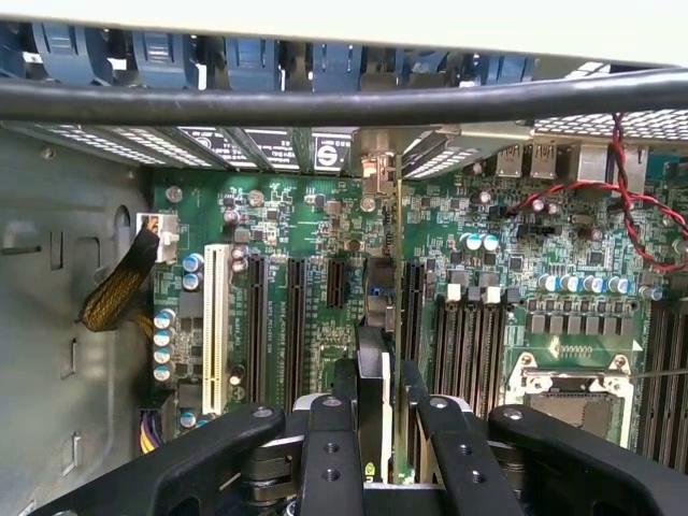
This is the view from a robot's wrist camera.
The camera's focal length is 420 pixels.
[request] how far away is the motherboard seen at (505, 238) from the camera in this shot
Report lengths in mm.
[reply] roughly 229 mm
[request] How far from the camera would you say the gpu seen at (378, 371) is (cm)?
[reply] roughly 13.6 cm
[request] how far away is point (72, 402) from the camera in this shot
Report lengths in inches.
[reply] roughly 6.5 in
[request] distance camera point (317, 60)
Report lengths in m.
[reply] roughly 0.097 m
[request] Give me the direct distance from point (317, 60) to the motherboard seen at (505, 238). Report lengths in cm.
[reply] roughly 16.6 cm
